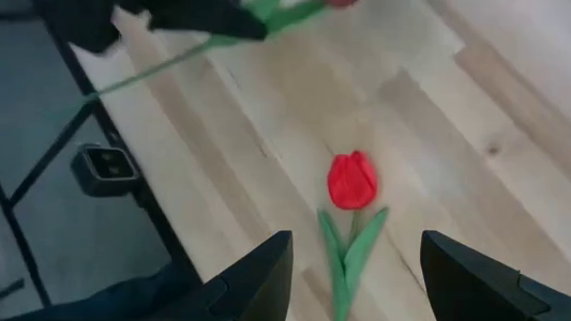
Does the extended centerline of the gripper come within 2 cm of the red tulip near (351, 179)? Nope
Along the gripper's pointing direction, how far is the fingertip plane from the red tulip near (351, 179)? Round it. About 6 in
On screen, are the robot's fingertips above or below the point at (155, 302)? Above
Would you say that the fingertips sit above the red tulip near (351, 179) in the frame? Nope
